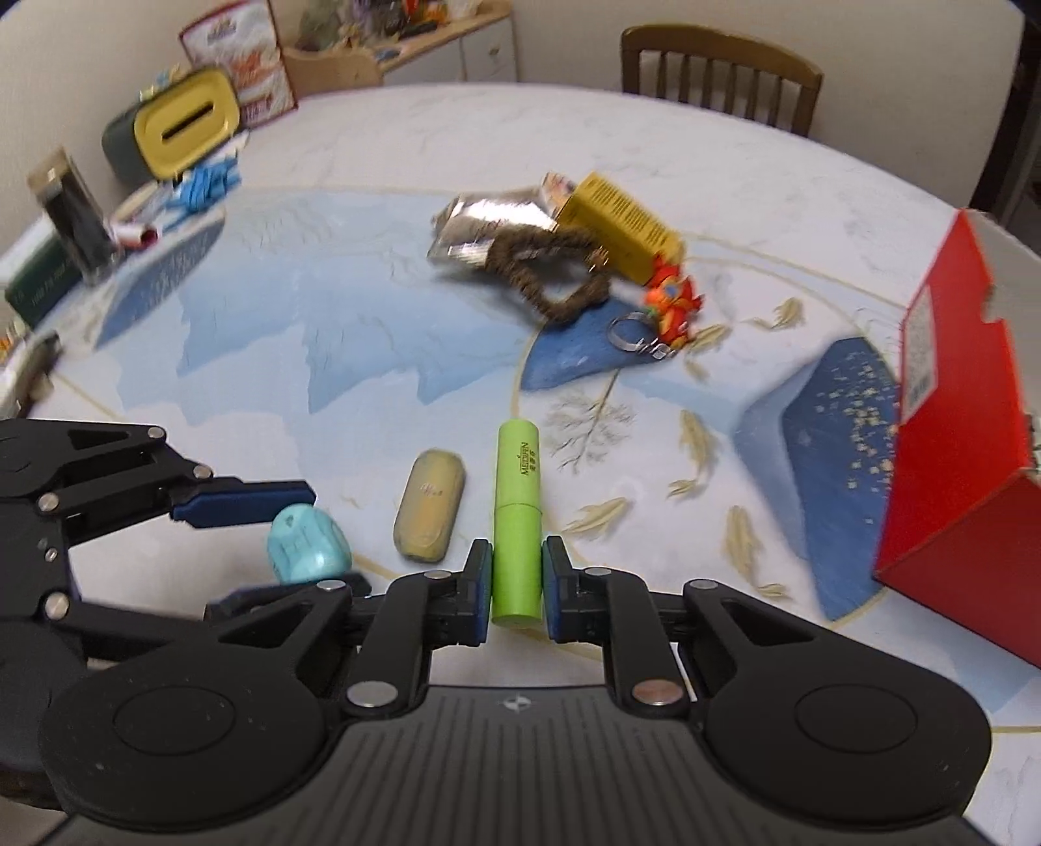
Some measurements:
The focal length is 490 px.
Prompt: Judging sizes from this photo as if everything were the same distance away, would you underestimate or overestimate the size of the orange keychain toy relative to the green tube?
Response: Underestimate.

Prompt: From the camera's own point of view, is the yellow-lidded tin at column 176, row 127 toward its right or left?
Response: Left.

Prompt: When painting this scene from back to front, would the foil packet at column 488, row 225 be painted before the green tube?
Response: Yes.

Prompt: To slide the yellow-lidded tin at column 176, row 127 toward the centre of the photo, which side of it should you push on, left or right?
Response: Left.

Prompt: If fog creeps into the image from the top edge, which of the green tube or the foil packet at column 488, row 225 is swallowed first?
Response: The foil packet.

